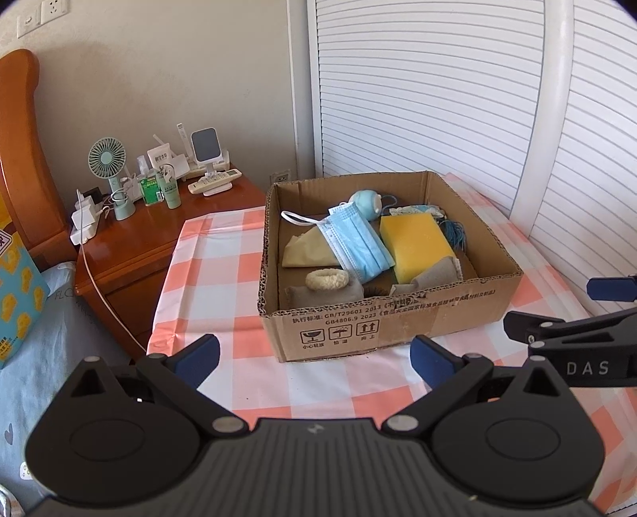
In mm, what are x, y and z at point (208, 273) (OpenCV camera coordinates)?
(-139, 11, 374)

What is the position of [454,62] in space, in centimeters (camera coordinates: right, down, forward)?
(27.0, -39.5, 42.9)

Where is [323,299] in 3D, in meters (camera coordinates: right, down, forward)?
(0.009, 0.033, 0.290)

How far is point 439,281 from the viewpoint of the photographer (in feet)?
0.881

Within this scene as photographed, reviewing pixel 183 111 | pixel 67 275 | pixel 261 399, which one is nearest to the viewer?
pixel 261 399

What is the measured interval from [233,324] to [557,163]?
1.693ft

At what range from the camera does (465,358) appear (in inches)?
3.51

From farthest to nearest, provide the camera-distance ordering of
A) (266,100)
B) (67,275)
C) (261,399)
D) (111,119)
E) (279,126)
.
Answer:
(279,126) → (266,100) → (111,119) → (67,275) → (261,399)

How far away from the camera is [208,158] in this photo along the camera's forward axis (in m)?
0.645

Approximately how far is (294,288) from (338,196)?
18.1 cm

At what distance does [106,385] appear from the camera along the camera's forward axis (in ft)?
0.205

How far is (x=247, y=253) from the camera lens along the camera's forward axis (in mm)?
401

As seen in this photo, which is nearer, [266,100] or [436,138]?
[436,138]

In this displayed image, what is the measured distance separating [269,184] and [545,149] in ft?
2.938

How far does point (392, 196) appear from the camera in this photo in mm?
435

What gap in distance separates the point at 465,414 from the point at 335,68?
91.6 cm

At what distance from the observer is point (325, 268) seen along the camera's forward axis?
1.135 feet

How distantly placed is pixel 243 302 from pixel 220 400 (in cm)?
12.3

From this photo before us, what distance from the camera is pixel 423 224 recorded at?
0.343 metres

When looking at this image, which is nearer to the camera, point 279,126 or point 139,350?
point 139,350

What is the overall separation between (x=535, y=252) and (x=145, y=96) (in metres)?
0.978

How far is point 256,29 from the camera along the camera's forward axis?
68.3 centimetres
